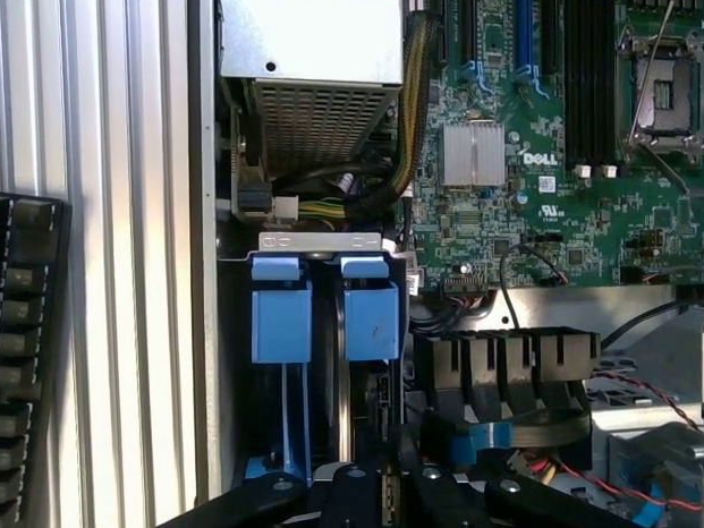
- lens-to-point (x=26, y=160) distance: 11.2 in.
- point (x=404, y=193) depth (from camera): 9.7 in.
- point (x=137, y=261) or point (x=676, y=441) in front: Point (x=676, y=441).
